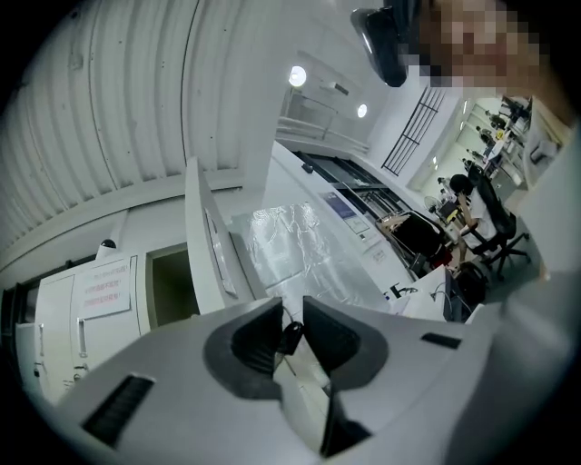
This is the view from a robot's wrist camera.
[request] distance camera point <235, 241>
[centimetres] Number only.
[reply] 40.0
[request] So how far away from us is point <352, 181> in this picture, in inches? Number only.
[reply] 129.3
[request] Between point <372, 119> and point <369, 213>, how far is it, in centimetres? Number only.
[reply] 504.2
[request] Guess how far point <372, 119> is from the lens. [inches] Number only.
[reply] 166.7
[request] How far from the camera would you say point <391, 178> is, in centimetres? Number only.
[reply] 424.6
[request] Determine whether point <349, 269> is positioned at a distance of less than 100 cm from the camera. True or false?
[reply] True
